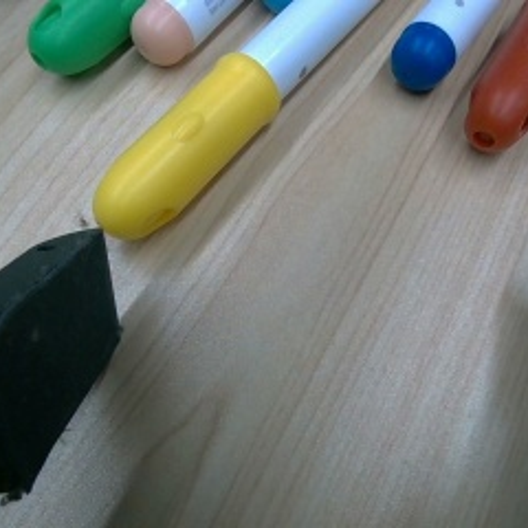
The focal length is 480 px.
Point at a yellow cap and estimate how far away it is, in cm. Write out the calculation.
Location: (185, 148)
Endpoints: (158, 123), (210, 177)
Size in pixels = √((210 − 158)² + (177 − 123)²) = 75 px
True size ≈ 1.5 cm
Depth = focal length × true size ÷ size in pixels = 480 × 1.5 ÷ 75 = 9.6 cm
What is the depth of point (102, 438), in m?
0.089
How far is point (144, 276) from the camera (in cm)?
10.2
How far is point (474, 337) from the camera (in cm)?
9.7
